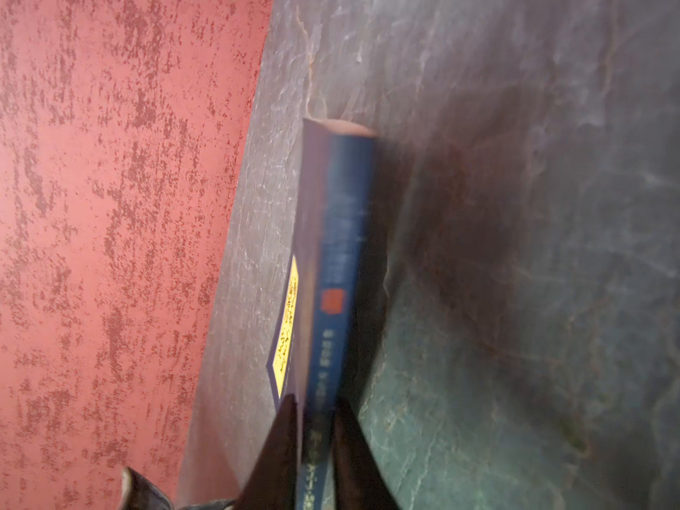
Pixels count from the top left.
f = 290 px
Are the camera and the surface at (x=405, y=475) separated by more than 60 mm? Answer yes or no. yes
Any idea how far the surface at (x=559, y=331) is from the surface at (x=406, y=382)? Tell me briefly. About 64 mm, straight-line.
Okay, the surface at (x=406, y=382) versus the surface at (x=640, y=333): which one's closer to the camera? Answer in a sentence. That's the surface at (x=640, y=333).
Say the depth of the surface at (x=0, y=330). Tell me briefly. 296 mm.
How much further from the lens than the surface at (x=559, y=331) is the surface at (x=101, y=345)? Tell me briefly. Around 274 mm deeper.
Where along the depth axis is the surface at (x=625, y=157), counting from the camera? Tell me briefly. Looks like 88 mm.
